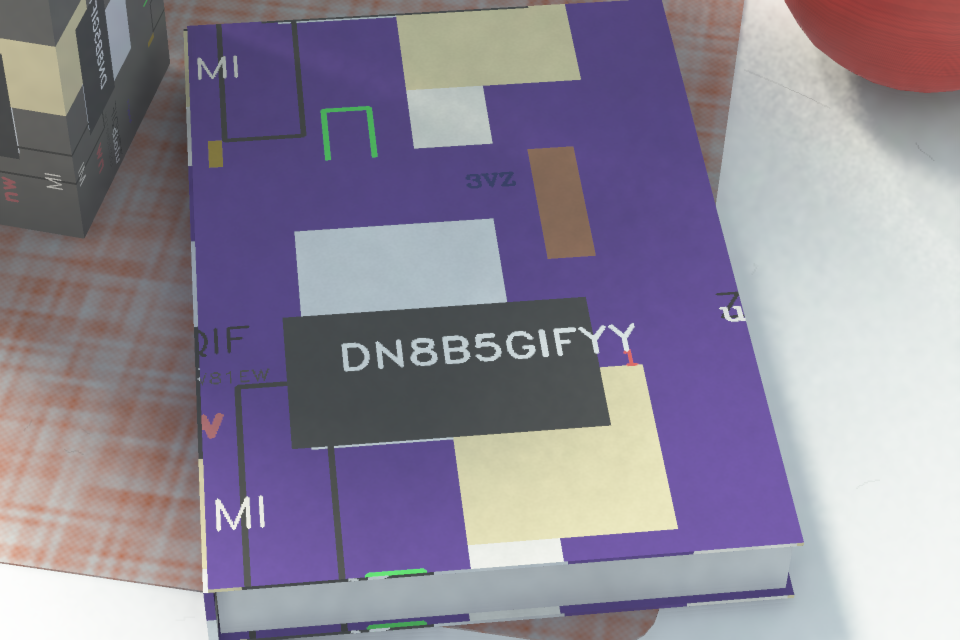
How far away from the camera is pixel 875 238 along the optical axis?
56.1cm

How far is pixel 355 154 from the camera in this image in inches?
21.68

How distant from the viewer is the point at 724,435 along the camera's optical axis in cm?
49.1

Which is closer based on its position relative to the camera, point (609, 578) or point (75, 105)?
point (609, 578)

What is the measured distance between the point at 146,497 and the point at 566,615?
0.095m

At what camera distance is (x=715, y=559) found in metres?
0.476

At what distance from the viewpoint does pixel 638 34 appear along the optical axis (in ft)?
1.914

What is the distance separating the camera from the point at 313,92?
1.857 feet

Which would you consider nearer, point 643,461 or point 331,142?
point 643,461

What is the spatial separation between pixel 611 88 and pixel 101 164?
0.125 metres

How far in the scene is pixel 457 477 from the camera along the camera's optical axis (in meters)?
0.482

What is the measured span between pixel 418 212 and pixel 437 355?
45mm

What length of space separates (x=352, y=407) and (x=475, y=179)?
0.251 ft

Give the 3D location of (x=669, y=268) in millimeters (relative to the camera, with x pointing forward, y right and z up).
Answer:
(526, 43, 12)

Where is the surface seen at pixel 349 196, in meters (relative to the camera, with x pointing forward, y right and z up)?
(0.541, -0.030, 0.029)

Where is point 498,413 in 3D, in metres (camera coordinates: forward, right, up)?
(0.495, 0.004, -0.020)

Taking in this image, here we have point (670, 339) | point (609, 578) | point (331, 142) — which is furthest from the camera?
point (331, 142)

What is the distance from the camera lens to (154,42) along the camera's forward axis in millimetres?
584

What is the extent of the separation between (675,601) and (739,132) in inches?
5.94

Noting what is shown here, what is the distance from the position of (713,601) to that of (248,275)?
0.128 meters

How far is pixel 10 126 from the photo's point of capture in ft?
1.749

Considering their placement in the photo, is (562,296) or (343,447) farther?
(562,296)

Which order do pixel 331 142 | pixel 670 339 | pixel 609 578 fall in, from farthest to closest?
1. pixel 331 142
2. pixel 670 339
3. pixel 609 578
